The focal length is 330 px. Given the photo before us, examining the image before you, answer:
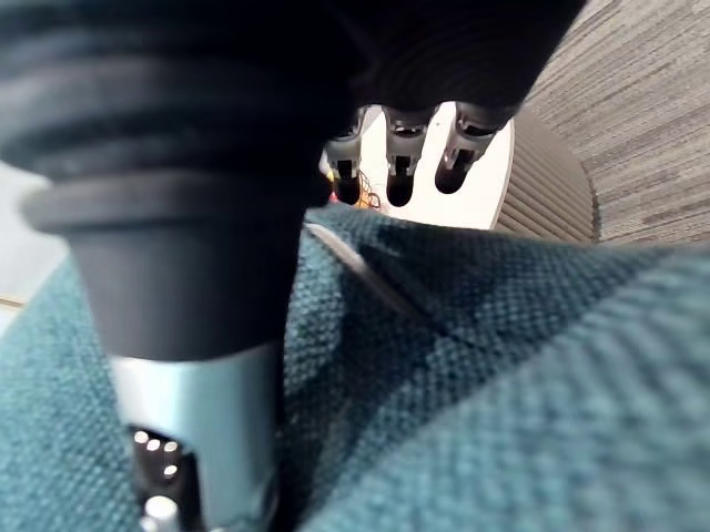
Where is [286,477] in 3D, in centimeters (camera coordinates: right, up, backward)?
(-1.3, -4.4, -7.3)

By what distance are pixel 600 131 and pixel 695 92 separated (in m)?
0.14

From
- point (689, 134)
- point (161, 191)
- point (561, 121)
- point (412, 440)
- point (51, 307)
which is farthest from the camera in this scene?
point (561, 121)

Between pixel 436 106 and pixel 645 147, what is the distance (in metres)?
0.69

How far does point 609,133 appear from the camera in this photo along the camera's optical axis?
60.9 centimetres

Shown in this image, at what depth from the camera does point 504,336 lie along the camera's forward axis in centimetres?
7.8

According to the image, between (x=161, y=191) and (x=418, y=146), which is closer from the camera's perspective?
(x=161, y=191)

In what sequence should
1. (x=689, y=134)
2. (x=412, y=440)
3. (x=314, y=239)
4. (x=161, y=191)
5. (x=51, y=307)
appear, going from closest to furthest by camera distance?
(x=161, y=191) < (x=412, y=440) < (x=314, y=239) < (x=51, y=307) < (x=689, y=134)

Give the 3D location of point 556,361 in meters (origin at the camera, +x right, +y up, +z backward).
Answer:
(0.042, -0.016, -0.066)

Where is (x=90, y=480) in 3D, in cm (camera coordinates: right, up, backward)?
(-6.8, -5.4, -8.9)

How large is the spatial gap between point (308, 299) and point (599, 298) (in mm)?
74

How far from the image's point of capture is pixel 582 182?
62.3 centimetres

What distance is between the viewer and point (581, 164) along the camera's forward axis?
0.64 metres

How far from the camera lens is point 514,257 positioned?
90mm

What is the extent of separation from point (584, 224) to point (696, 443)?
2.192 ft

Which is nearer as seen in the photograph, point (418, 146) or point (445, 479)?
point (445, 479)

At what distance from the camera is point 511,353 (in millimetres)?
75

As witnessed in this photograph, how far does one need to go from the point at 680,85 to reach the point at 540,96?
0.894ft

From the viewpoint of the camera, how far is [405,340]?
0.287 ft

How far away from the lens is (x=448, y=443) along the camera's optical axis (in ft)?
0.22

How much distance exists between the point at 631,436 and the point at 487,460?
22mm

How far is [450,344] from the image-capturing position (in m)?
0.08

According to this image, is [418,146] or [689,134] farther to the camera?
[689,134]
